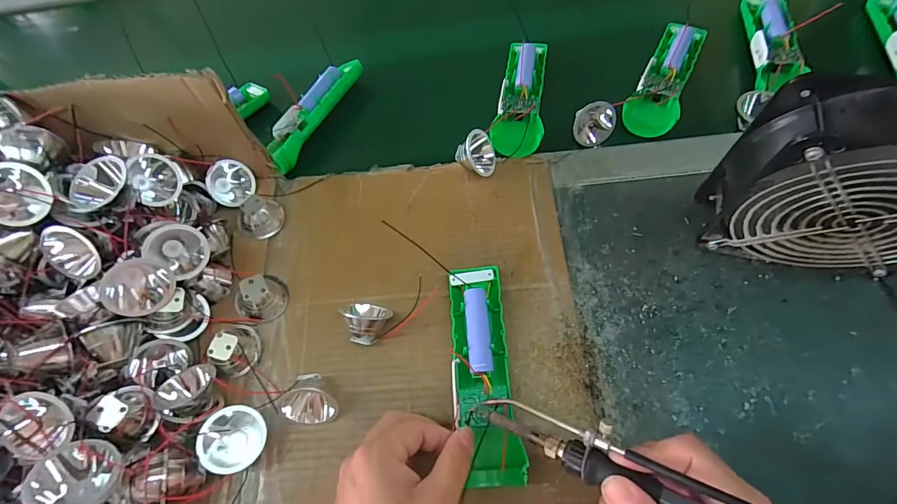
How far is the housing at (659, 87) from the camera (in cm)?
42.4
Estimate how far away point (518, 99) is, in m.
0.417
